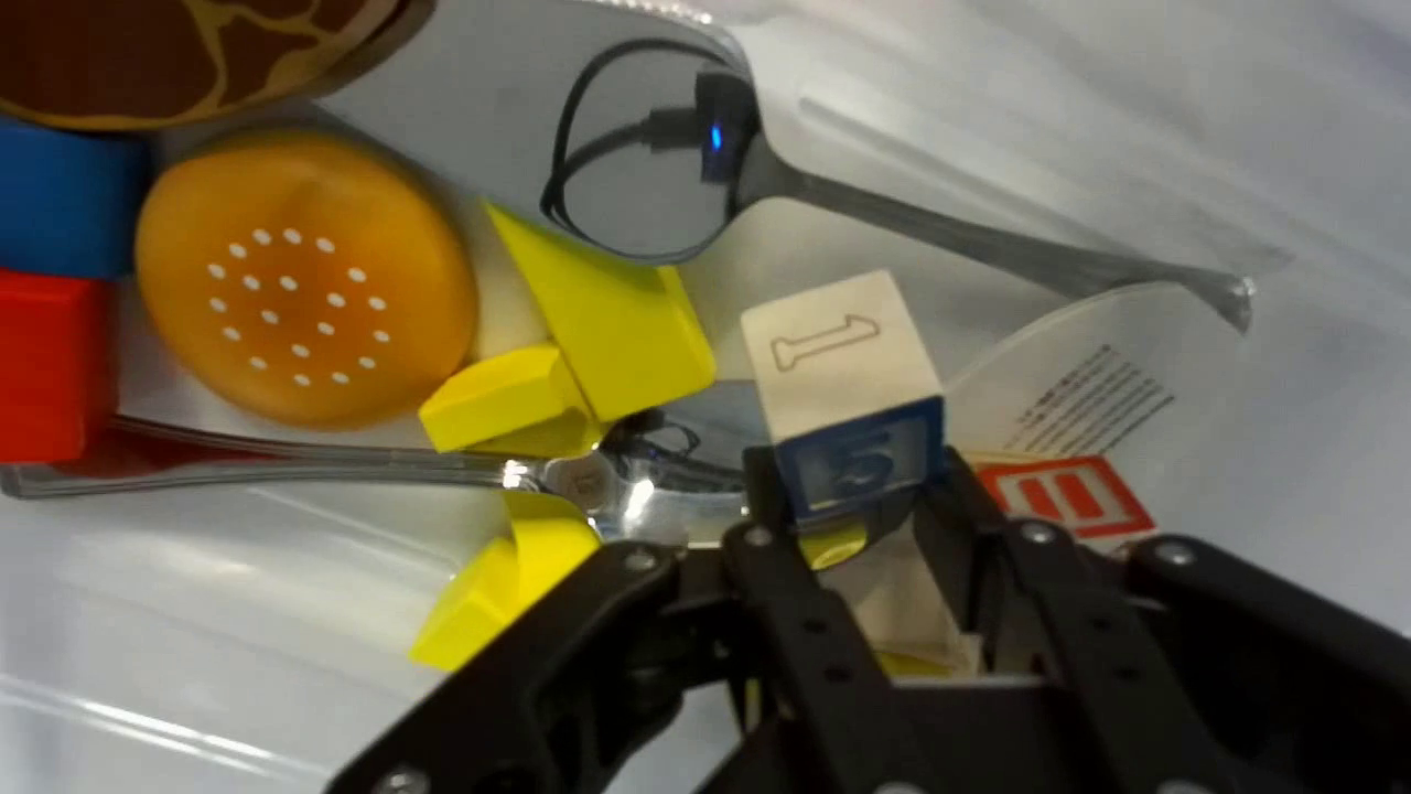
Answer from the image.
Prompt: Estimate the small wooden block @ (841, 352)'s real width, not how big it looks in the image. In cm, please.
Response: Just about 3.0 cm.

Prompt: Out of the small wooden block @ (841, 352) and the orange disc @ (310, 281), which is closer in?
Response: The small wooden block, by the look of it.

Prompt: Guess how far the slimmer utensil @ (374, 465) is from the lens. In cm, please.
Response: The camera is 20.9 cm from the slimmer utensil @ (374, 465).

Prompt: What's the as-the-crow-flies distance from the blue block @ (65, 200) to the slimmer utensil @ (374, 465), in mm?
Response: They're about 86 mm apart.

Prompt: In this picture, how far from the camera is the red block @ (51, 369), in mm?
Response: About 182 mm from the camera.

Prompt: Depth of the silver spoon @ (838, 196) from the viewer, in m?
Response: It's 0.183 m away.

